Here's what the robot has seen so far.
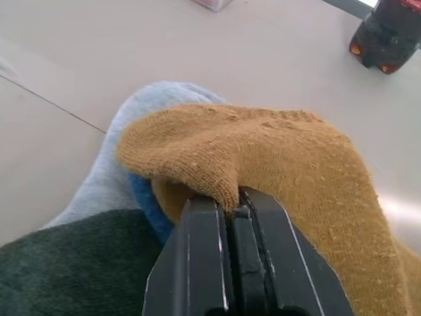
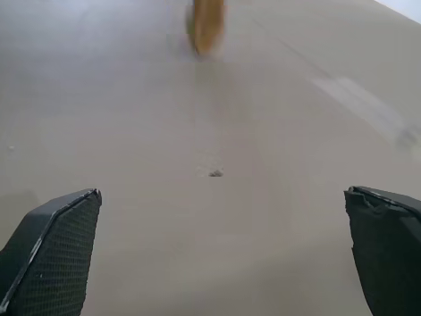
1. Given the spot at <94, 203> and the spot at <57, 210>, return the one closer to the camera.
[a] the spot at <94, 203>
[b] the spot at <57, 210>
[b]
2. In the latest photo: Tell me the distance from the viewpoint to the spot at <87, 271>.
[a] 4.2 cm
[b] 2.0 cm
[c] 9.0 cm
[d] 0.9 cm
[c]
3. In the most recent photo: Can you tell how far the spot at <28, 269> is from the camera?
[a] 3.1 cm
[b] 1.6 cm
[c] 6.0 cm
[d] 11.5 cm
[c]
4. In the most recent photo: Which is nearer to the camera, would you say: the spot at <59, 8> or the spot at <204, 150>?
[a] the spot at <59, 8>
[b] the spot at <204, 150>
[b]
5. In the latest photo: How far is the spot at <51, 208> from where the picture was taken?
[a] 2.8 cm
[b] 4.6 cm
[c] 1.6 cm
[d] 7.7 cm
[d]
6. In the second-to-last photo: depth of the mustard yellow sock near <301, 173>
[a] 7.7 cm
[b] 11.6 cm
[b]
